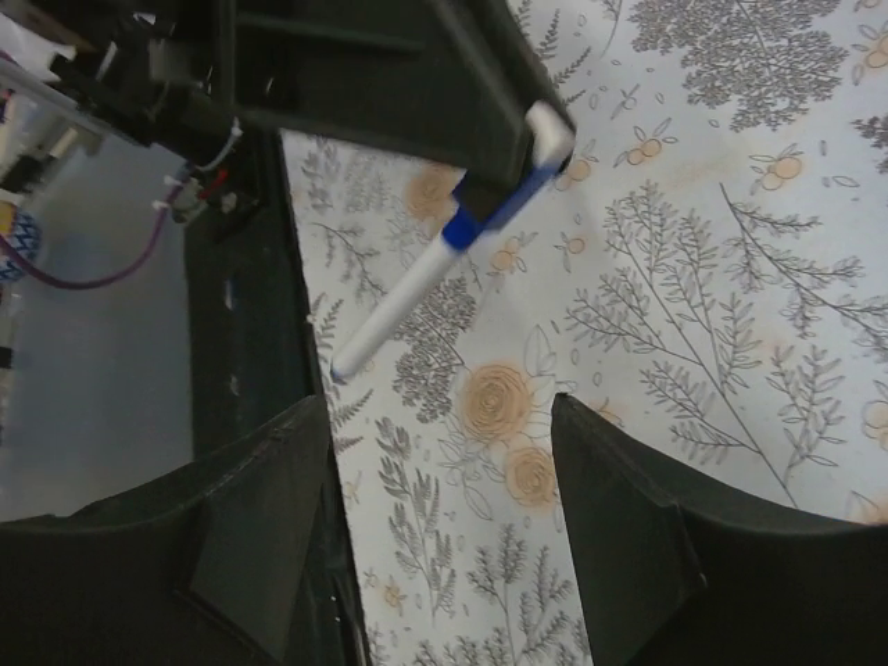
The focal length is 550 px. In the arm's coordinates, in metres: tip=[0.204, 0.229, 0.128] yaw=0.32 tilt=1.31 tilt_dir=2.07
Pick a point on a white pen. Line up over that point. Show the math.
White pen: at (552, 138)
Going straight down, the gripper lands at: (590, 465)
Gap right in the picture ≈ 0.050 m, after correcting for the viewing angle (in raw pixels, the point is left of the landing spot)
Gap up in the picture ≈ 0.046 m
Picture right, in the arm's axes = (cos(yaw), sin(yaw)) = (cos(0.32), sin(0.32)) = (0.949, 0.315)
Picture up, in the arm's axes = (-sin(yaw), cos(yaw)) = (-0.315, 0.949)
Move = gap right × picture right + gap up × picture up = 0.050 × (0.949, 0.315) + 0.046 × (-0.315, 0.949) = (0.033, 0.059) m
Target = tip + move = (0.204, 0.229) + (0.033, 0.059) = (0.237, 0.288) m
Distance to move = √(0.033² + 0.059²) = 0.068 m
Lined up to begin with (within 0.02 m)? 0.068 ≥ 0.02, so no
